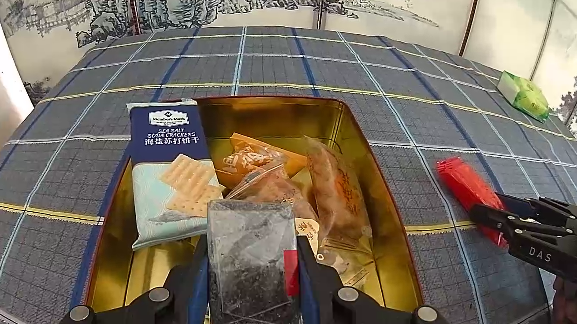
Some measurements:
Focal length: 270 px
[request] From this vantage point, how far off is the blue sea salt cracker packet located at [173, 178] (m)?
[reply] 0.163
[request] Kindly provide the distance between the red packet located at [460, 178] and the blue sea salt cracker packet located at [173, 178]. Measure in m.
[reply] 0.254
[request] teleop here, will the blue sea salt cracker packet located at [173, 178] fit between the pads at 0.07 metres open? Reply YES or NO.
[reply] YES
